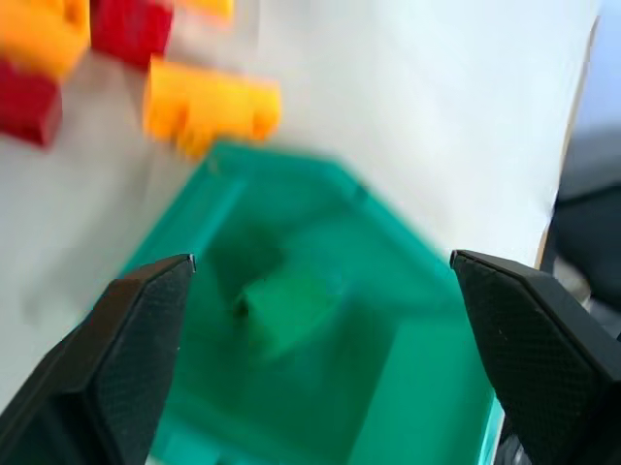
Measured in 3D, the distance from point (x=142, y=54) to point (x=495, y=376) is 0.187 metres.
The camera is separated from point (x=494, y=265) by 0.083 metres.
The estimated depth of point (x=234, y=111) from the camera is 0.172 metres.
The 3D distance between point (x=569, y=318) and point (x=234, y=111) comes to 0.149 metres.
Point (x=532, y=436) has a depth from the camera of 0.068 metres.
Seen from the camera, point (x=142, y=54) lies at a depth of 0.175 metres.
The real-world distance between point (x=532, y=436) and point (x=494, y=265) is approximately 0.033 metres.
